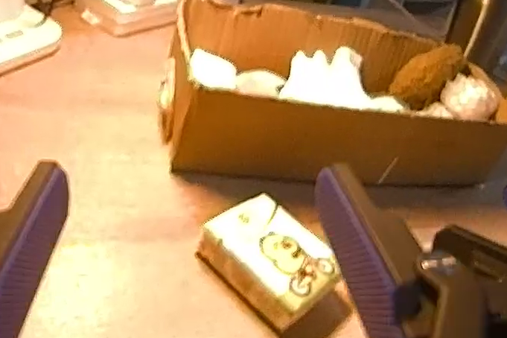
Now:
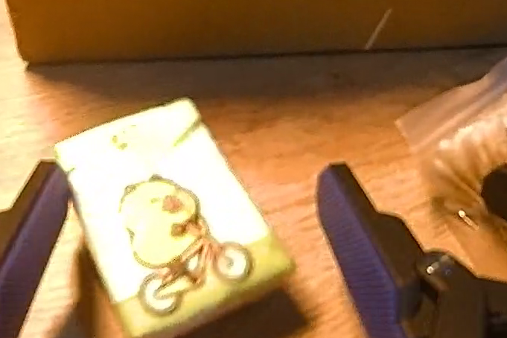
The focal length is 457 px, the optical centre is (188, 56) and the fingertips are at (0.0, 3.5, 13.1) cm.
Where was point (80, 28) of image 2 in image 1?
[212, 152]
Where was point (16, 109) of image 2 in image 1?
[168, 196]
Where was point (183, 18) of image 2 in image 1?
[280, 154]
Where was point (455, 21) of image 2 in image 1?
[435, 168]
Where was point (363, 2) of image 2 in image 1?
[380, 153]
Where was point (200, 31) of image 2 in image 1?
[286, 163]
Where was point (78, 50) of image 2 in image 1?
[207, 166]
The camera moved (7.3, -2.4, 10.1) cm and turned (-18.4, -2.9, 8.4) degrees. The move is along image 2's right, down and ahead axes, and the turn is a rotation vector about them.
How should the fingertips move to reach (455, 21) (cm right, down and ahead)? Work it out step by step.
Match in image 1: (435, 168)
Lens distortion: too large to triangulate
Depth by eye ≈ 18.2 cm
Right of the camera ≈ 12.1 cm
Down from the camera ≈ -1.6 cm
Offset = (right, down, depth) - fingertips = (12.1, -1.6, 18.2) - (0.0, 3.5, 13.1) = (12.1, -5.1, 5.1) cm
Between the fingers? no
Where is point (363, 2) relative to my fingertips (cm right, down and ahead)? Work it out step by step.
Match in image 1: (380, 153)
Lens distortion: too large to triangulate
Depth by eye ≈ 16.4 cm
Right of the camera ≈ 6.6 cm
Down from the camera ≈ -2.1 cm
Offset = (right, down, depth) - fingertips = (6.6, -2.1, 16.4) - (0.0, 3.5, 13.1) = (6.6, -5.6, 3.3) cm
Between the fingers? no
